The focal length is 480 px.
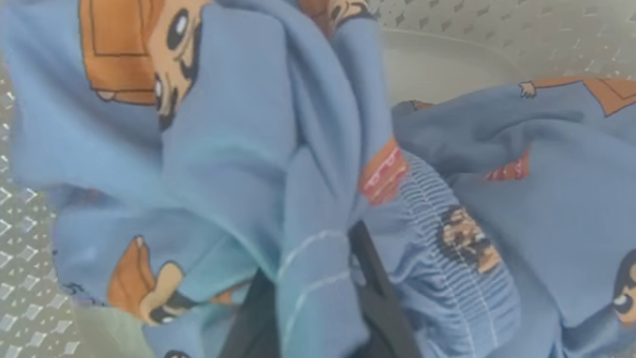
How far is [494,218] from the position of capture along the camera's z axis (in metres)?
0.144

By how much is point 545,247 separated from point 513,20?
0.113 meters

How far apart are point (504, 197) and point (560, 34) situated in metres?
0.092

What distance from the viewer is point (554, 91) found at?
16.4 cm

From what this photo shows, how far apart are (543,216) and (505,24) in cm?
10.7

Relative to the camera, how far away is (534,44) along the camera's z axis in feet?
0.670

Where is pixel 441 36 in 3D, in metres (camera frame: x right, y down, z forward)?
(0.061, -0.070, 0.228)

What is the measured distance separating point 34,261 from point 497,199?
17.5cm

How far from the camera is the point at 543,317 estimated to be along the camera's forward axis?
0.136 metres

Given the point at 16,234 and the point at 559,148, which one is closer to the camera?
the point at 559,148

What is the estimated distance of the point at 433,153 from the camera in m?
0.174

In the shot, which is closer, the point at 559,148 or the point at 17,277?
the point at 559,148

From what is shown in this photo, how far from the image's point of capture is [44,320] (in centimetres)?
19.7

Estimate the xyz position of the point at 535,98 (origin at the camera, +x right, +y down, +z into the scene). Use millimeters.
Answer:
(77, -28, 163)

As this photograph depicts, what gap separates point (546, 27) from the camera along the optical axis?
0.193 metres

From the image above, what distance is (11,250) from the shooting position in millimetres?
177

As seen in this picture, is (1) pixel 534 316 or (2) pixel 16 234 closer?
(1) pixel 534 316

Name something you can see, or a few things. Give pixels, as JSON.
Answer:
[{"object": "clothes", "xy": [230, 129]}]
